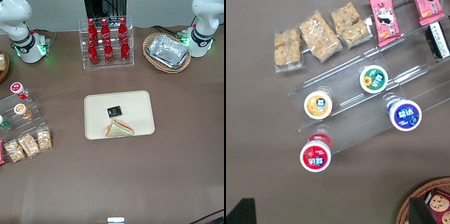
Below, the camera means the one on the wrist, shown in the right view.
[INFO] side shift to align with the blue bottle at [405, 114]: Right by 103 millimeters.
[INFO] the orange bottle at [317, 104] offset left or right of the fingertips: Left by 58 millimeters.
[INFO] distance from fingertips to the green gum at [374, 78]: 382 millimeters.
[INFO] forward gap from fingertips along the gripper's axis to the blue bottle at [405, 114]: 309 millimeters.
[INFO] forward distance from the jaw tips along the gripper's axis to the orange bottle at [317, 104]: 367 millimeters.
